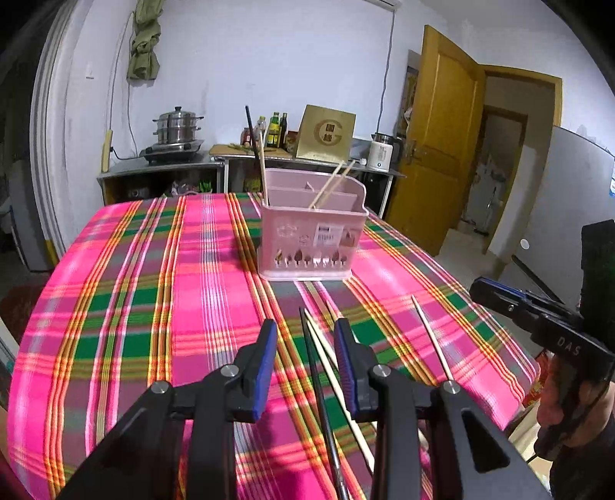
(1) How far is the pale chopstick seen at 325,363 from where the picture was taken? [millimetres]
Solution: 232 millimetres or so.
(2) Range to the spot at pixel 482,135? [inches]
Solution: Maybe 88.2 inches.
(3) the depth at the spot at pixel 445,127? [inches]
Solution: I'd say 51.5 inches.
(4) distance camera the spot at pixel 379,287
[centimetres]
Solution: Its depth is about 35.7 centimetres.
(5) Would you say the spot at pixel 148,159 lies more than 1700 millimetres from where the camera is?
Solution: No
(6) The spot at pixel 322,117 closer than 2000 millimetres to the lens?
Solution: Yes
